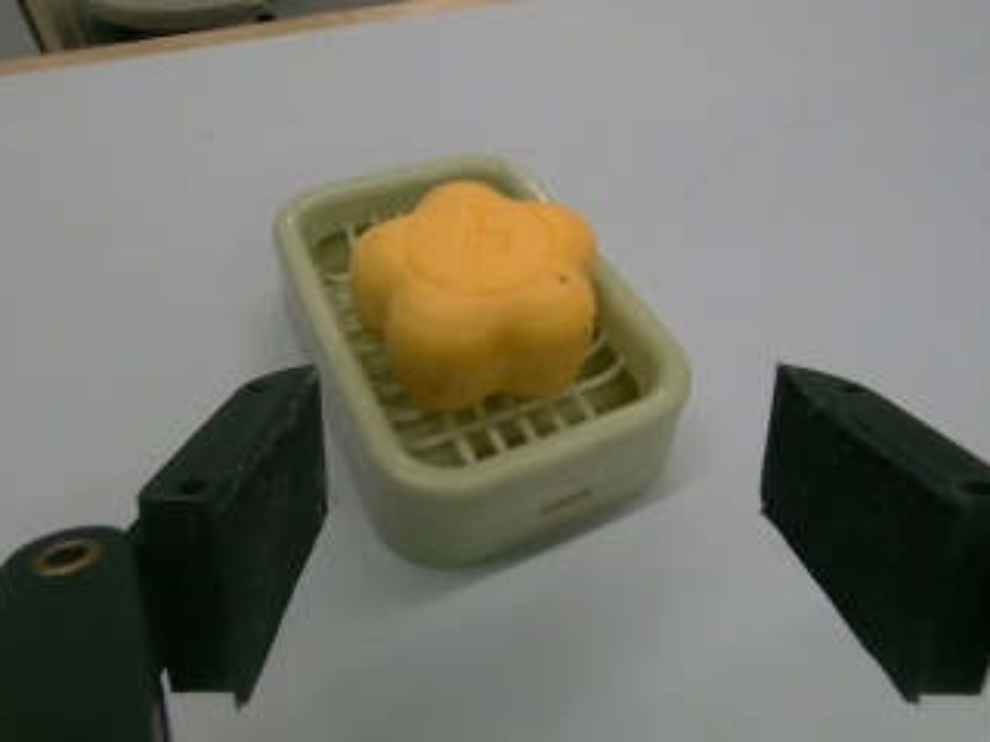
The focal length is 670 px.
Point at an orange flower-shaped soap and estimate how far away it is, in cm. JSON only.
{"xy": [471, 270], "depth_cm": 15.9}
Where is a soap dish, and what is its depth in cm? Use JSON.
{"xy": [481, 474], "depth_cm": 14.7}
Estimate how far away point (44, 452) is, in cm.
18.3
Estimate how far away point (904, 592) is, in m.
0.073
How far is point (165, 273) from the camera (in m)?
0.231
